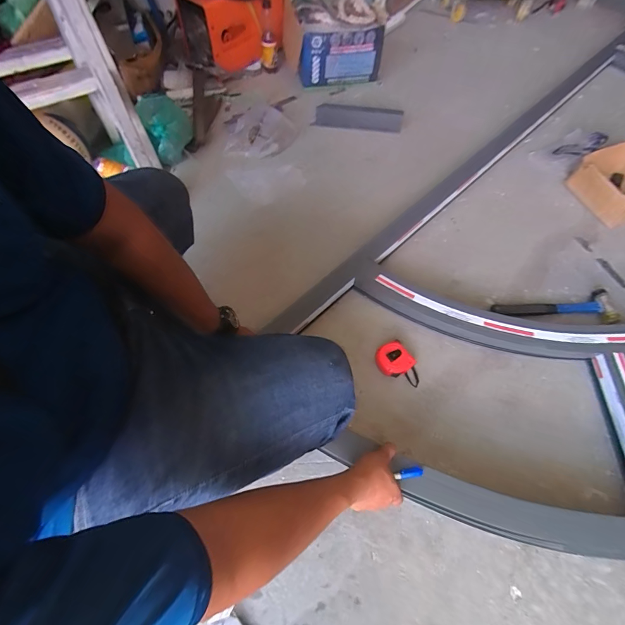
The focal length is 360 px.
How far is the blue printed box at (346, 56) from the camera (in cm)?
128.4
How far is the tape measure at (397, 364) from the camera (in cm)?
79.4
